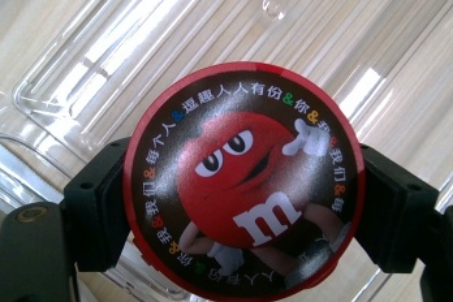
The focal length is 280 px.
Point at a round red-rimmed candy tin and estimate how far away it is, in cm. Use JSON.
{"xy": [244, 162], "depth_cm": 7.3}
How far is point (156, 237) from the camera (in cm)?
7.5
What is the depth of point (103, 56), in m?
0.150
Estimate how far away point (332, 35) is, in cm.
15.9
